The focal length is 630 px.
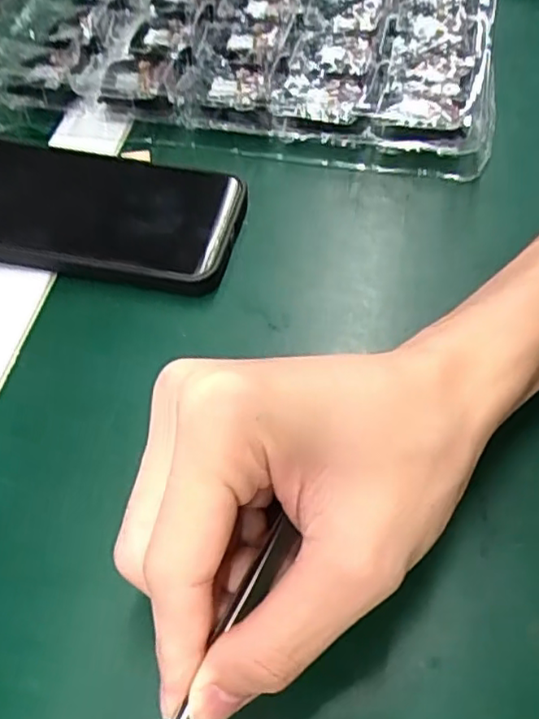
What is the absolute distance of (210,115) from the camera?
0.377 metres

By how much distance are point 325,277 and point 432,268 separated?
0.055m

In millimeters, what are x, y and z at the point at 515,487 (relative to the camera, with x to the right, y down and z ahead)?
(94, 49, 231)

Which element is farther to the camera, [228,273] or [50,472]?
[228,273]

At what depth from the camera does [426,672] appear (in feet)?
0.622

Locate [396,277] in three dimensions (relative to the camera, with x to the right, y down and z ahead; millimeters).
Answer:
(62, -37, 313)

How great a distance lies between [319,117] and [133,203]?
0.111 meters

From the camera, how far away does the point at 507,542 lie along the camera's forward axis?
217 mm

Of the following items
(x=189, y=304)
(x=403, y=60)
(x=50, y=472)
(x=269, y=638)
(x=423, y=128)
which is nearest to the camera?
(x=269, y=638)

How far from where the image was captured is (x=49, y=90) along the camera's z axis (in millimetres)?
382

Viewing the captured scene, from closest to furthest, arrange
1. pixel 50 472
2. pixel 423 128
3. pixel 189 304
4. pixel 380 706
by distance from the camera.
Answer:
1. pixel 380 706
2. pixel 50 472
3. pixel 189 304
4. pixel 423 128

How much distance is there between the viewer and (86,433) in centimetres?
25.4

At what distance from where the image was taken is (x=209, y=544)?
0.160 meters

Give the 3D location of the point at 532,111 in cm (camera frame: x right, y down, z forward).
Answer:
(15.9, -14.5, 40.3)

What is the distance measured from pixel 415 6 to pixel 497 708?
1.354ft

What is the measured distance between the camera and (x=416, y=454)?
6.76 inches

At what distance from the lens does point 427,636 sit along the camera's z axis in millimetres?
197

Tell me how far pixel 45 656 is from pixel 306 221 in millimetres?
233

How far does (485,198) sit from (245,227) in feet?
0.430

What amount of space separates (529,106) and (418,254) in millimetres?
155

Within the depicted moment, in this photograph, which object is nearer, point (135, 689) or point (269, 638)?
point (269, 638)

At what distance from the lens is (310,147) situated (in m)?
0.368
